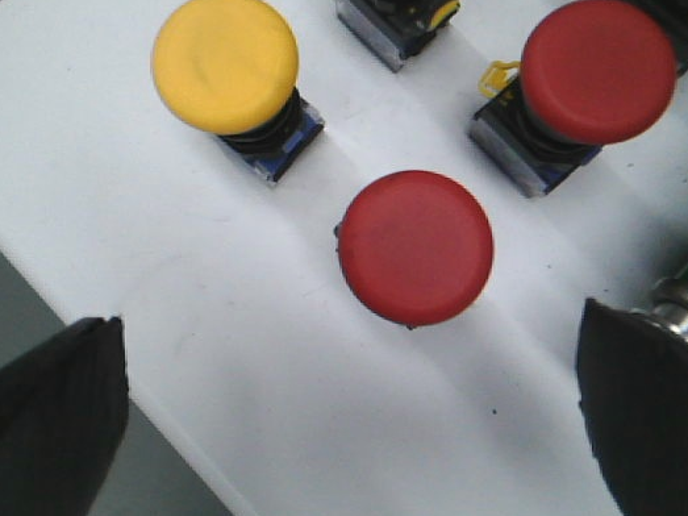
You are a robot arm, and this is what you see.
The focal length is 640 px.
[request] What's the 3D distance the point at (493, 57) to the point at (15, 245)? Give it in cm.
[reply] 18.5 centimeters
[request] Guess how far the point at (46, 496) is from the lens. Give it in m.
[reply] 0.080 meters
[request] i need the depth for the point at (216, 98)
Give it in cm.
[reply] 15.9 centimeters
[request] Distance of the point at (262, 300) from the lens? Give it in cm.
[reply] 22.7 centimeters
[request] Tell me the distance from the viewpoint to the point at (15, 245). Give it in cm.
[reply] 23.2 centimeters
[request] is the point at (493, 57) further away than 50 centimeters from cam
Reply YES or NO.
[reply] NO
